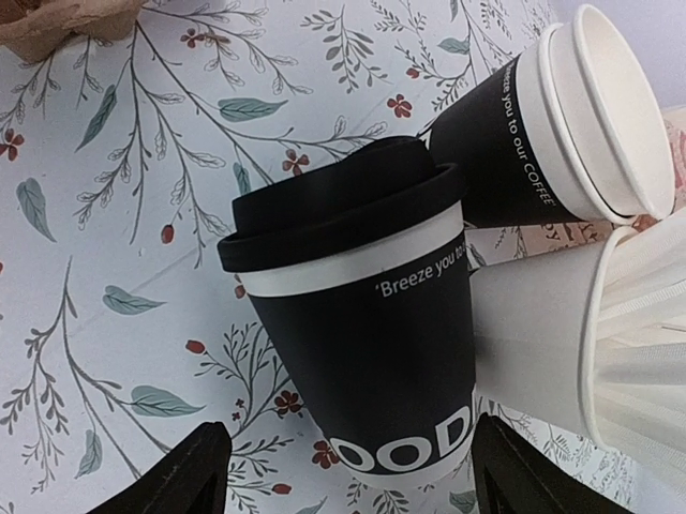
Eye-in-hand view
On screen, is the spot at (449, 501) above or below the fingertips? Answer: The spot at (449, 501) appears below the fingertips in the 2D image.
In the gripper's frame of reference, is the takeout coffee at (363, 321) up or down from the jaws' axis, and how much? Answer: Go 1.2 inches up.
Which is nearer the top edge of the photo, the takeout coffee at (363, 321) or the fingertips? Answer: The takeout coffee at (363, 321) is closer to the top edge than the fingertips.
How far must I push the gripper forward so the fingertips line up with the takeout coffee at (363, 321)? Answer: 0.6 inches ahead.
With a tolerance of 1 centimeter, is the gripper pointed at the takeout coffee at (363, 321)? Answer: no
